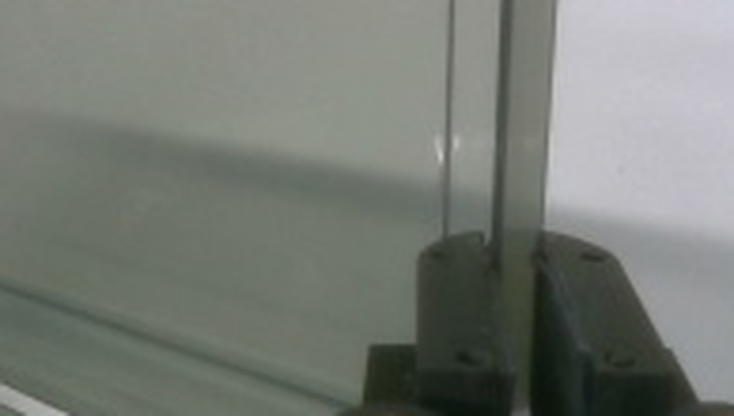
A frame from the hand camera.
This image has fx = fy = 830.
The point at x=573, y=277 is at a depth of 9.4 centimetres.
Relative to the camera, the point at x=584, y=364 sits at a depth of 7.7 centimetres.
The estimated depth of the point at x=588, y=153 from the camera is 18.1 centimetres.
